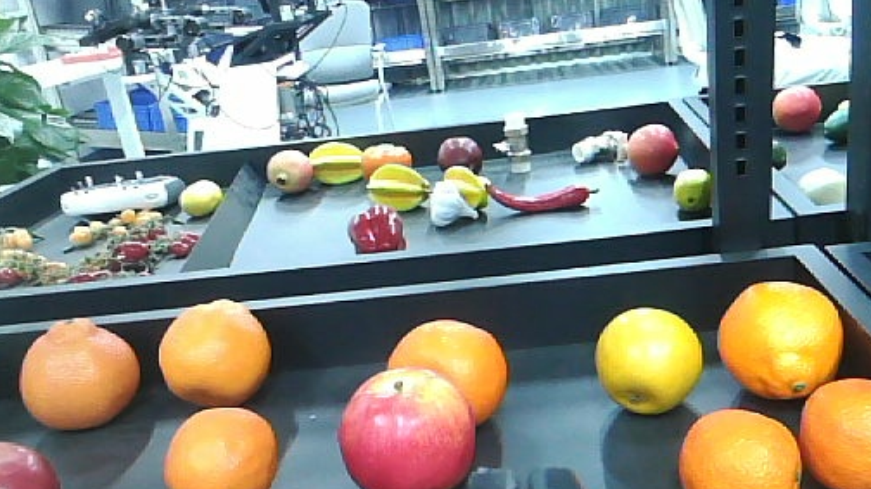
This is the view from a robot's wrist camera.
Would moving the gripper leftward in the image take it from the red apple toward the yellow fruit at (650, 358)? no
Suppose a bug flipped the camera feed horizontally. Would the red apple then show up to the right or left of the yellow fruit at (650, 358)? right
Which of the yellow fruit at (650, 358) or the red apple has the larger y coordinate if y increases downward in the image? the red apple
